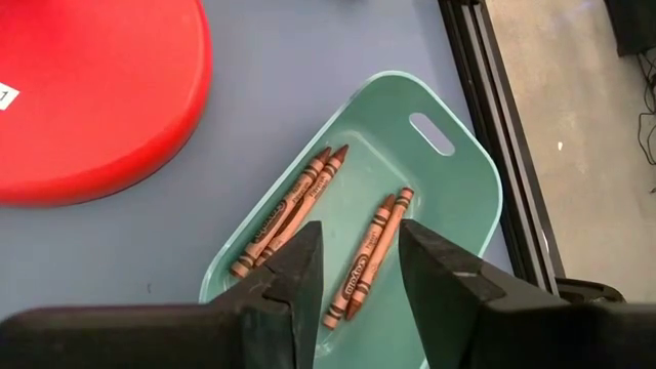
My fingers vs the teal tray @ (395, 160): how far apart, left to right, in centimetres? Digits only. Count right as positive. 3.3
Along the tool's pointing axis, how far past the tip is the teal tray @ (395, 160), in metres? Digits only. 0.117
